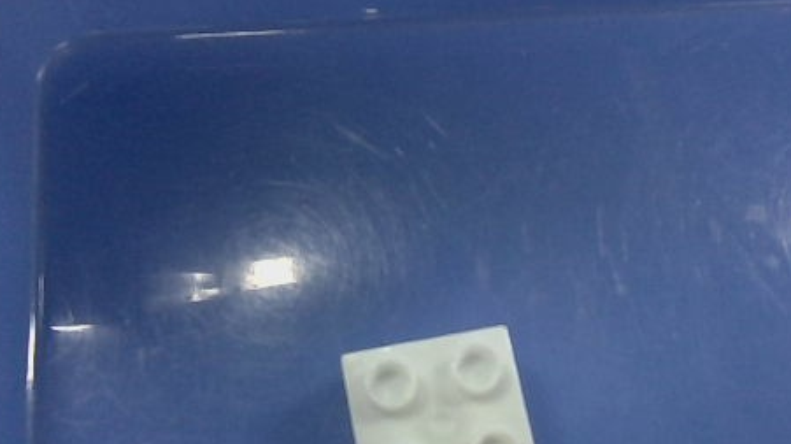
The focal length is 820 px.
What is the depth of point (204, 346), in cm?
16.9
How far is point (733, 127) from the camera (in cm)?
19.4
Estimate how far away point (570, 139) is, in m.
0.189
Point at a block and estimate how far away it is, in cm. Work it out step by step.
Position in the image: (437, 406)
Opposite edges: (355, 442), (525, 408)
Size in pixels = sqrt((525 - 355)^2 + (442 - 408)^2) = 173 px
Real size: about 3.2 cm
Distance from the camera = focal length * real size / size in pixels = 820 * 3.2 / 173 = 15.2 cm
